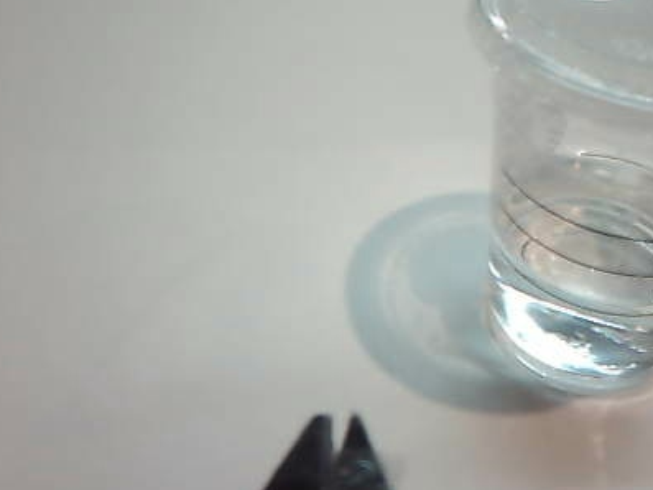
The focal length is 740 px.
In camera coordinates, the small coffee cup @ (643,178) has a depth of 18.0 centimeters.
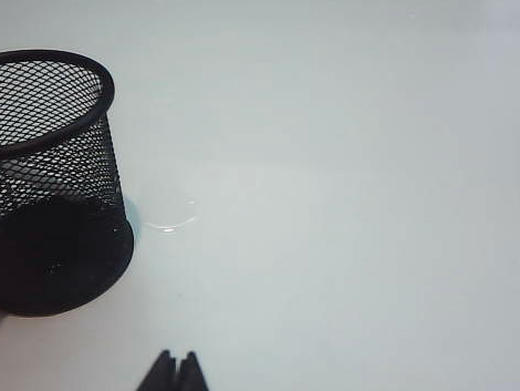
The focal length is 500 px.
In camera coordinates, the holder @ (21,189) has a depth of 20.8 centimeters.
